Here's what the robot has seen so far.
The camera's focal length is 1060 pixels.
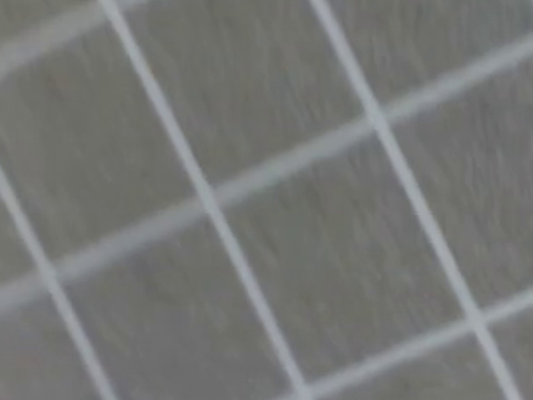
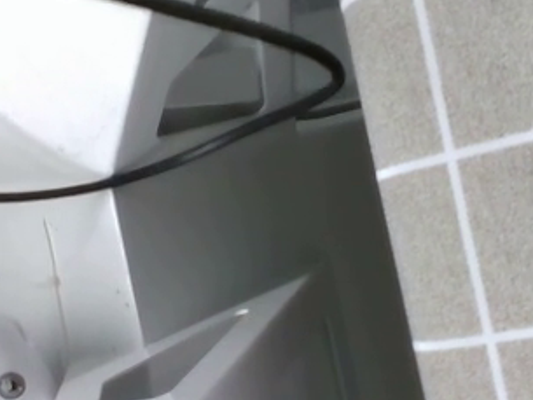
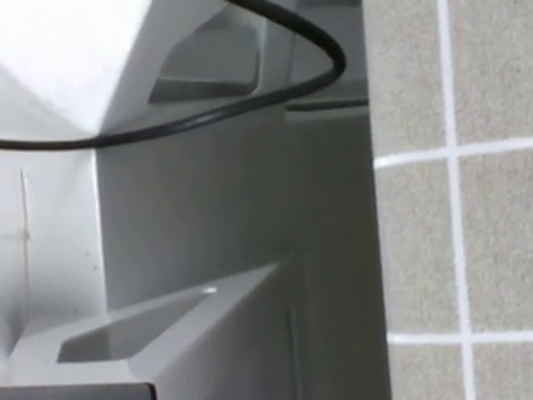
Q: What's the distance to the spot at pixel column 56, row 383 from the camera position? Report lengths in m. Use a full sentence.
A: In this image, the depth of the spot at pixel column 56, row 383 is roughly 0.322 m.
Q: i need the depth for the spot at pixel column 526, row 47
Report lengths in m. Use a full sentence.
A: The camera sees the spot at pixel column 526, row 47 at a depth of 0.264 m.
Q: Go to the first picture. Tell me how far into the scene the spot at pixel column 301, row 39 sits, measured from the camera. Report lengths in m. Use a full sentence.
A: As far as I can tell, the spot at pixel column 301, row 39 is 0.211 m from the camera.
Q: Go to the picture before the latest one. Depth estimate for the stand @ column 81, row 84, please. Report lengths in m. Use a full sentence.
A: The stand @ column 81, row 84 sits 0.430 m from the camera.
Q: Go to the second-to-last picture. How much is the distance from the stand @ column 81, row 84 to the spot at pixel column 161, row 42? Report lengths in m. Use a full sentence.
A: The 3D distance between the stand @ column 81, row 84 and the spot at pixel column 161, row 42 comes to 0.043 m.
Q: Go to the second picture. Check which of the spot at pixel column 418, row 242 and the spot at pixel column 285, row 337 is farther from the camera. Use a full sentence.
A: Of the two, the spot at pixel column 418, row 242 and the spot at pixel column 285, row 337, the farther is the spot at pixel column 285, row 337.
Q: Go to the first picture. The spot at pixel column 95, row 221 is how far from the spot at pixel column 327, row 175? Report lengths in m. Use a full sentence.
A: Measured in 3D, the distance from the spot at pixel column 327, row 175 to the spot at pixel column 95, row 221 is 0.047 m.
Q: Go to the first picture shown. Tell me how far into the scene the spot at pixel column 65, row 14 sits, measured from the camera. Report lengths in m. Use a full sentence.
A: The depth of the spot at pixel column 65, row 14 is 0.212 m.
